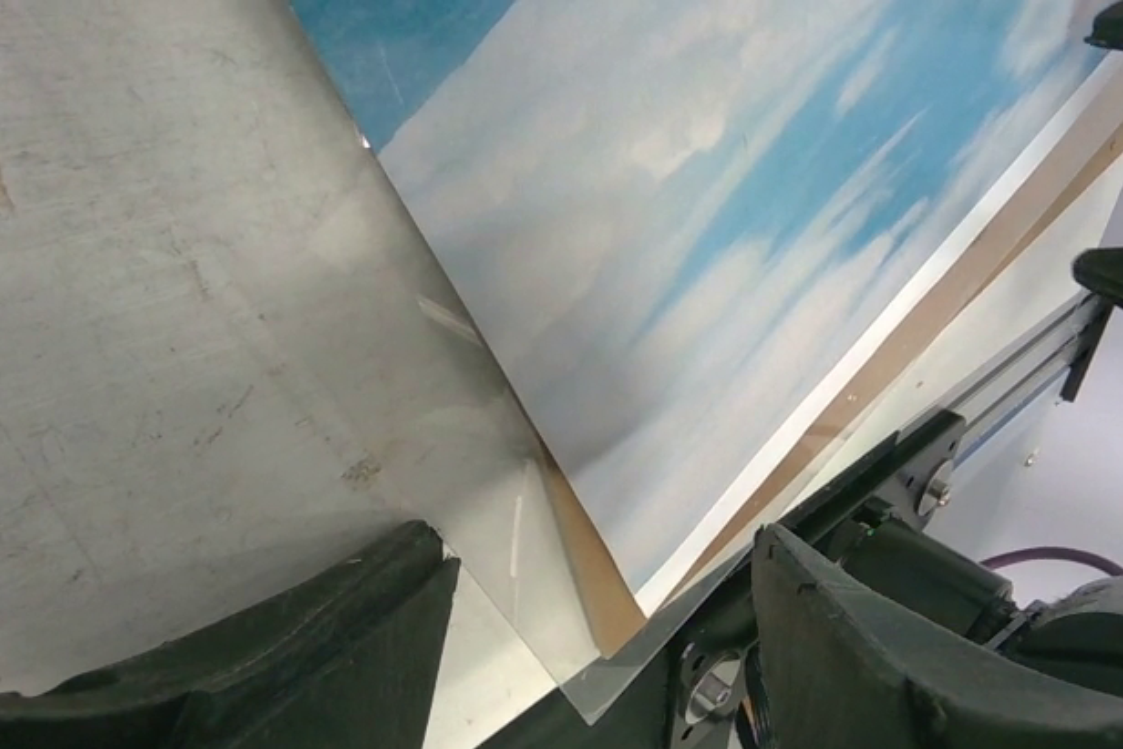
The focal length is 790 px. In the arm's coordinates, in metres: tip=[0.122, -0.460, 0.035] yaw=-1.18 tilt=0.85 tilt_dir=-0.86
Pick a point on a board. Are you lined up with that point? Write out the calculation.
Board: at (589, 584)
Where the gripper would land if it went straight down: (512, 483)
Error right in the picture ≈ 0.020 m
Error up in the picture ≈ -0.045 m
Picture right, in the arm's axes = (cos(yaw), sin(yaw)) = (cos(-1.18), sin(-1.18)) = (0.381, -0.925)
Picture up, in the arm's axes = (-sin(yaw), cos(yaw)) = (0.925, 0.381)
Move = error right * picture right + error up * picture up = 0.020 * (0.381, -0.925) + (-0.045) * (0.925, 0.381) = (-0.034, -0.036) m
New position = tip + move = (0.122, -0.460) + (-0.034, -0.036) = (0.088, -0.496) m
Length of the move = sqrt((-0.034)^2 + (-0.036)^2) = 0.050 m
Lined up (within 0.02 m)? 0.050 >= 0.02, so no
